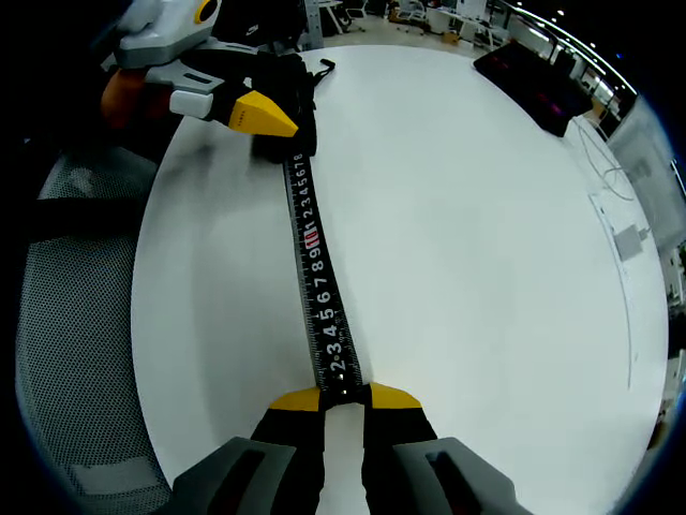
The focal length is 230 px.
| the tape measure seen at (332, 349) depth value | 12 centimetres |
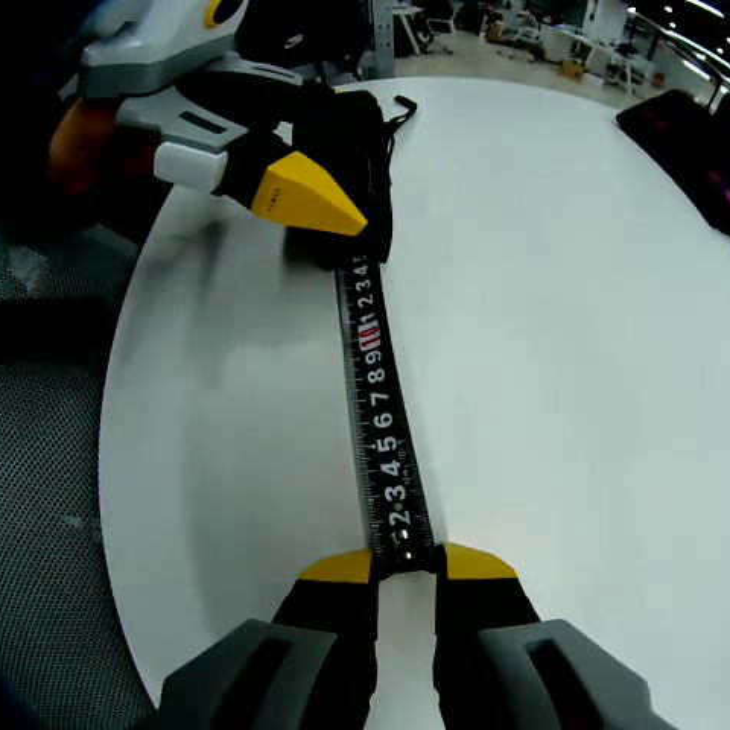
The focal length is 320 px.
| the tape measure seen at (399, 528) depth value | 11 centimetres |
